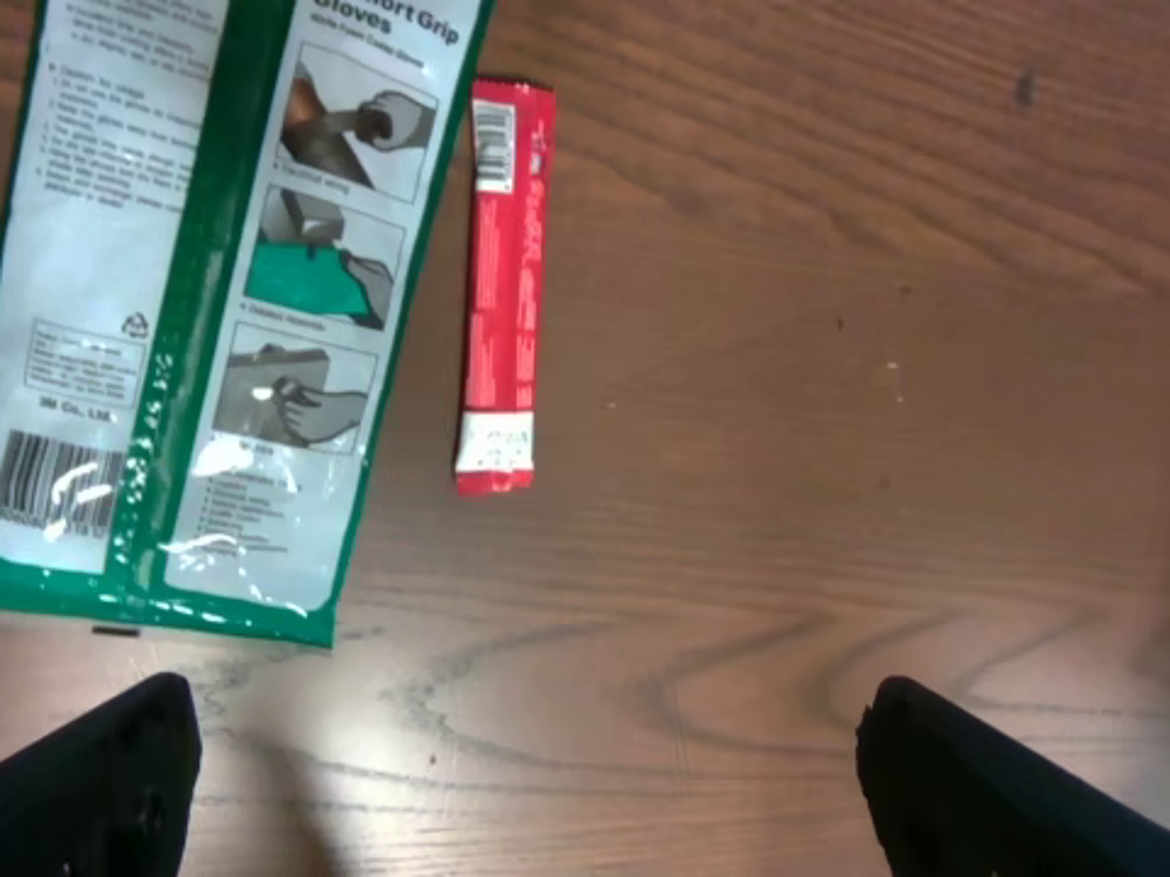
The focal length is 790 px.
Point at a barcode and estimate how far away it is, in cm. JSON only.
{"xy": [59, 476], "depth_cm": 26.4}
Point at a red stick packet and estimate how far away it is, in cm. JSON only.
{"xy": [513, 105], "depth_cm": 29.3}
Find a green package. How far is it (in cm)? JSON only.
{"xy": [232, 154], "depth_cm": 26.0}
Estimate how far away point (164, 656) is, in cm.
30.3
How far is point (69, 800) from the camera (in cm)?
7.0
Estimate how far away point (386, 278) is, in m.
0.286
